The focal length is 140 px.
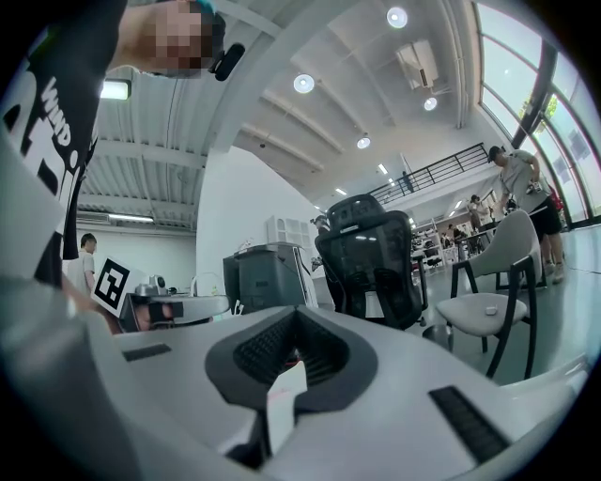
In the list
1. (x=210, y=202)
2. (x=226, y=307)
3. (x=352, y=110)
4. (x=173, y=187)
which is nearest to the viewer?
(x=226, y=307)

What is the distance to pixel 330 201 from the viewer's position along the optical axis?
696.9 centimetres

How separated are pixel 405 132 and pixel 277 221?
5.69 metres

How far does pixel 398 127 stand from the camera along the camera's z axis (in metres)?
3.82

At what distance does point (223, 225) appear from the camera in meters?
1.38

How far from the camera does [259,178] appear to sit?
2.91m

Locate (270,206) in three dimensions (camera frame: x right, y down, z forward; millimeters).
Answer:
(-611, -662, 2906)

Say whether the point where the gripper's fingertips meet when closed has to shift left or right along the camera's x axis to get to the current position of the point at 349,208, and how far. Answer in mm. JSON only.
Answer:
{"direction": "right", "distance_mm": 245}

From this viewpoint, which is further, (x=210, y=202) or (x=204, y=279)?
(x=210, y=202)

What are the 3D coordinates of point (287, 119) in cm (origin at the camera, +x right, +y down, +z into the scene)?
(-41.2, -401.4, 399.5)

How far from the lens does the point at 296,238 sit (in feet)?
9.25

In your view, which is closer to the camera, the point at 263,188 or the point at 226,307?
the point at 226,307

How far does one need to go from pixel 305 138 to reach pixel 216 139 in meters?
4.57

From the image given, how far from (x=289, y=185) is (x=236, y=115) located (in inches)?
98.26

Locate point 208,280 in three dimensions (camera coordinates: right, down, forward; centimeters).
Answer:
(-83.6, 39.0, 112.9)

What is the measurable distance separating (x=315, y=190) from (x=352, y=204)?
6.65 metres

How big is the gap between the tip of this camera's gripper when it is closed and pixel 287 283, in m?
1.10

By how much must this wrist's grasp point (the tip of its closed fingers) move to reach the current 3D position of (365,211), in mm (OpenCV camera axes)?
(320, -176, 526)

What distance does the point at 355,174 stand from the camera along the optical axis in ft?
18.08

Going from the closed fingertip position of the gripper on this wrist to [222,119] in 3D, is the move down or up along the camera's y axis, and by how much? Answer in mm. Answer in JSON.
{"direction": "up", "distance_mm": 1435}

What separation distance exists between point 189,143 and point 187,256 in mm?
3190

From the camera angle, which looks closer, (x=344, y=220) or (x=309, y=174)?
(x=344, y=220)

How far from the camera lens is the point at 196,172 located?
2.00m

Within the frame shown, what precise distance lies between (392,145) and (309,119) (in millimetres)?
3219

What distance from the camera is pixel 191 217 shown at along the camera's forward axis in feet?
10.34

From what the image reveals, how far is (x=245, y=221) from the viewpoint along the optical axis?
2358mm

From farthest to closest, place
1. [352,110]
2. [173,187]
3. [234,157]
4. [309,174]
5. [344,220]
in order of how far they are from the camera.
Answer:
[309,174], [352,110], [234,157], [173,187], [344,220]
